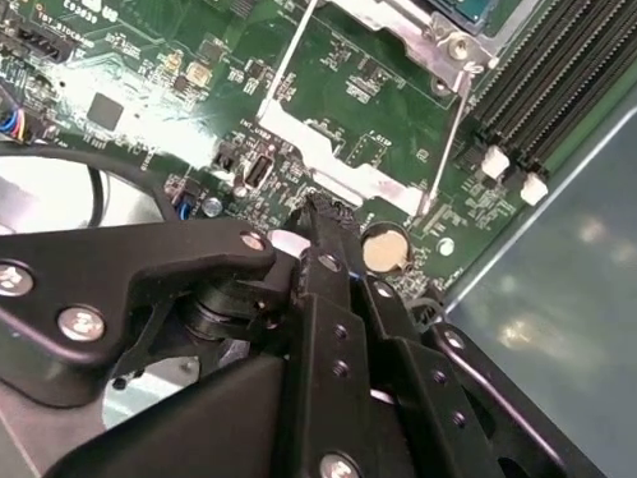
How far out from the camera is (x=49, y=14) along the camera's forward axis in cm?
16.6

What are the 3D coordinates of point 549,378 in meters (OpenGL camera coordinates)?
(0.076, -0.046, -0.170)

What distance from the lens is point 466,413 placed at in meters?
0.089

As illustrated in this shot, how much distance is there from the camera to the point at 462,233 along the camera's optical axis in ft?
0.727

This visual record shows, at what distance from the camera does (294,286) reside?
0.374 ft

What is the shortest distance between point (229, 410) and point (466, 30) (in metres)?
0.158

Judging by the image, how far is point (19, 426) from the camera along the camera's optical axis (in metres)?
0.060

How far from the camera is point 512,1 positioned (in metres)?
0.178

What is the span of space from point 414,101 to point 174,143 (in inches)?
3.60

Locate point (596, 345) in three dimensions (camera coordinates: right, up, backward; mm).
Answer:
(87, -33, -161)

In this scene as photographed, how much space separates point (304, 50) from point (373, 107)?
3.3 cm

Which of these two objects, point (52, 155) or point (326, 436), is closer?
point (326, 436)

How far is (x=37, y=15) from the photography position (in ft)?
0.545

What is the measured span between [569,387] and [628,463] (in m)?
0.029

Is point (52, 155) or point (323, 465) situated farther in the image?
point (52, 155)

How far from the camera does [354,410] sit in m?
0.074

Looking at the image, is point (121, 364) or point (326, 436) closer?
point (326, 436)
